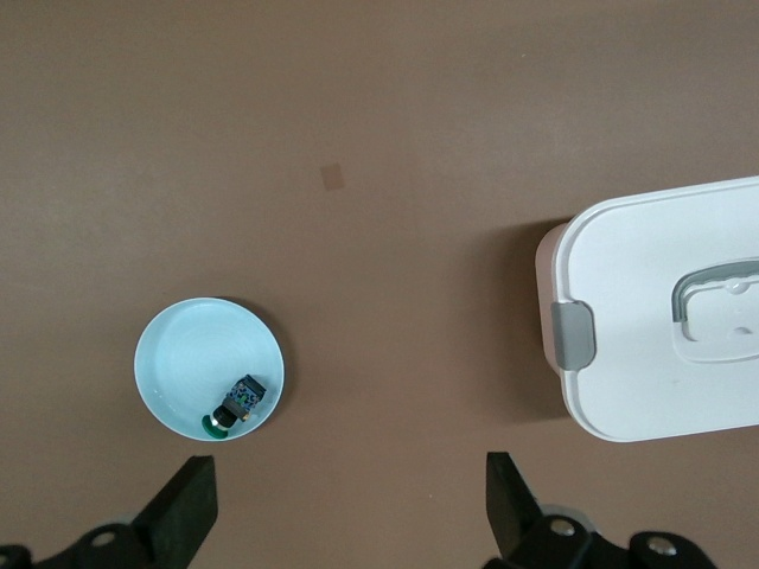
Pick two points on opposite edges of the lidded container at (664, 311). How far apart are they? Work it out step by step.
Real span ~ 23.4 cm
Opposite edges: (642, 194), (675, 435)
Span in pixels = sqrt((675 - 642)**2 + (435 - 194)**2) = 243 px
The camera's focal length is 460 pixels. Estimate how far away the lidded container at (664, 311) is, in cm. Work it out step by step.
Depth = focal length * real span / span in pixels = 460 * 23.4 / 243 = 44.3 cm
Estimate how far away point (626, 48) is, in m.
0.53
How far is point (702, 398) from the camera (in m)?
0.44
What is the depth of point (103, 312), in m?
0.57
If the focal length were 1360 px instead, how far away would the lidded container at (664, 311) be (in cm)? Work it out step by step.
Depth = focal length * real span / span in pixels = 1360 * 23.4 / 243 = 131.0 cm
